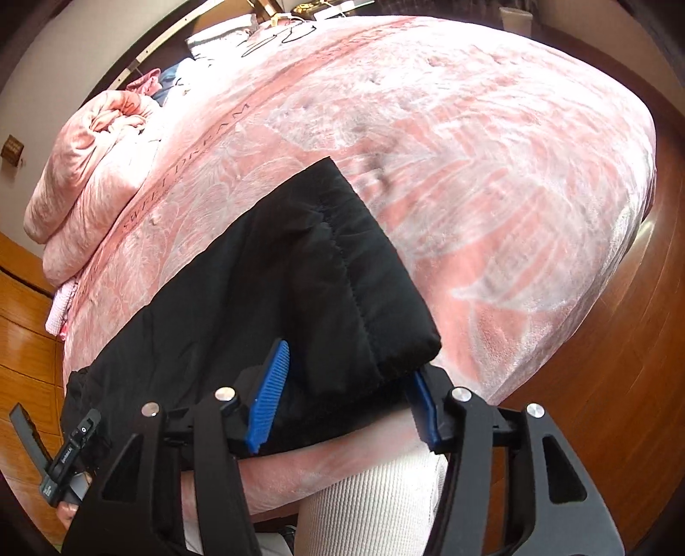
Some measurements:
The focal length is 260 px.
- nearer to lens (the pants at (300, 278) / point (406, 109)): the pants at (300, 278)
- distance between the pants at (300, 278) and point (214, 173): 301 millimeters
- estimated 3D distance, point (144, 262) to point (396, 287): 417 millimeters
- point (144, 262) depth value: 339 millimeters
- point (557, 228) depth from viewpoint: 131 millimeters
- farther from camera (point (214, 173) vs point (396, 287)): point (214, 173)
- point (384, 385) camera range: 105 millimeters
